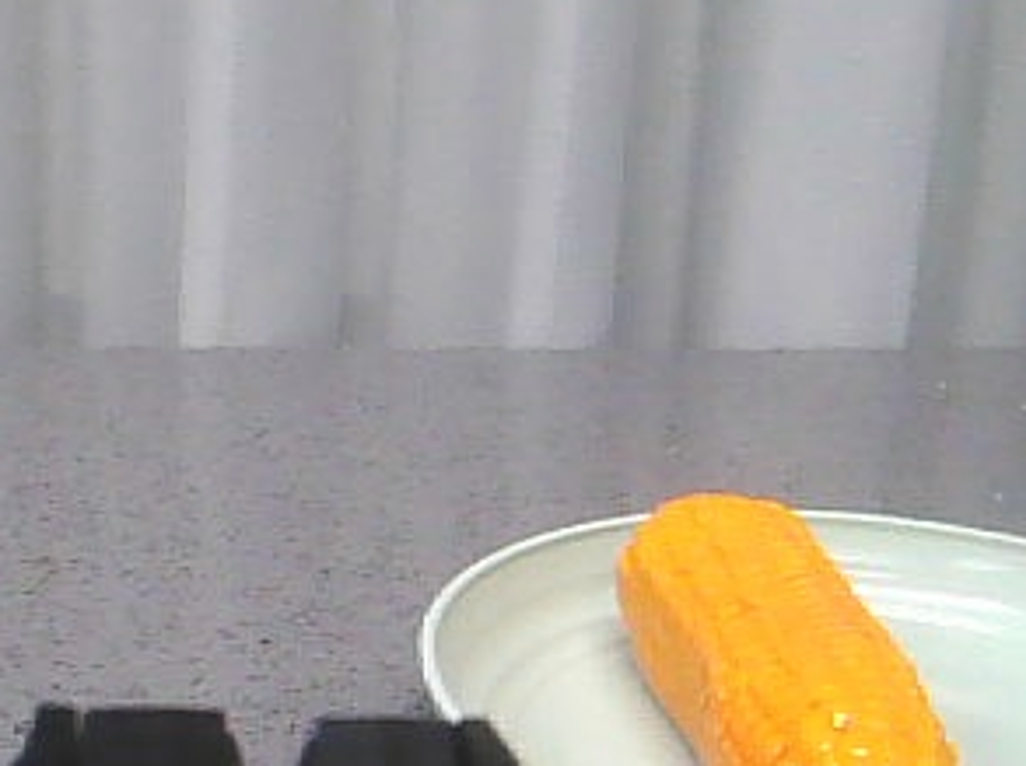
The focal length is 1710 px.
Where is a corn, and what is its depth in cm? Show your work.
Location: (789, 687)
Opposite edges: (695, 754), (895, 639)
Span in pixels = sqrt((895 - 695)^2 + (754 - 639)^2) = 231 px
True span: about 4.4 cm
Distance = focal length * true span / span in pixels = 1710 * 4.4 / 231 = 32.6 cm
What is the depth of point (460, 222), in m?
0.738
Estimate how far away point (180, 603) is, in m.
0.452
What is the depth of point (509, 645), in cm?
39.6
